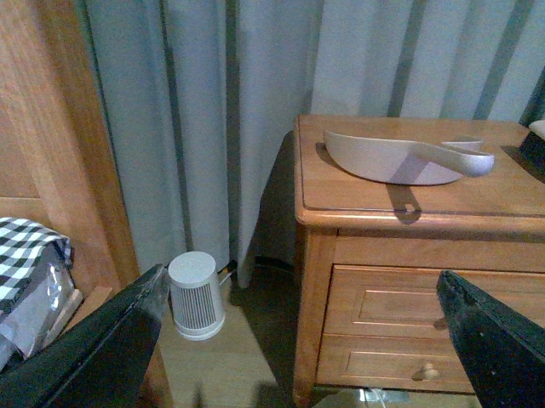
the point at (294, 41) camera distance (meters)	0.674
estimated depth of the point at (249, 220) (meters)	0.845
true distance the point at (294, 41) to the point at (314, 162) (meters)	0.297
the point at (314, 162) distance to camera (meters)	0.537
